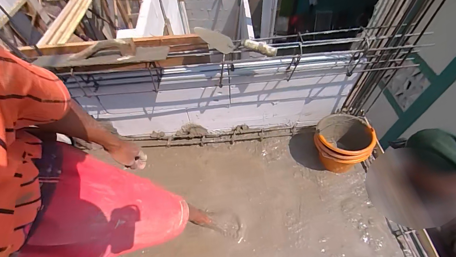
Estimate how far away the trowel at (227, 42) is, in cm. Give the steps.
Edge pixels: (194, 31), (277, 51)
Physical size ~ 31.5 cm
Size in the image = sqrt((277 - 194)**2 + (51 - 31)**2) = 85 px
Focal length ~ 220 px
Depth = focal length * physical size / size in the image = 220 * 31.5 / 85 = 81.5 cm
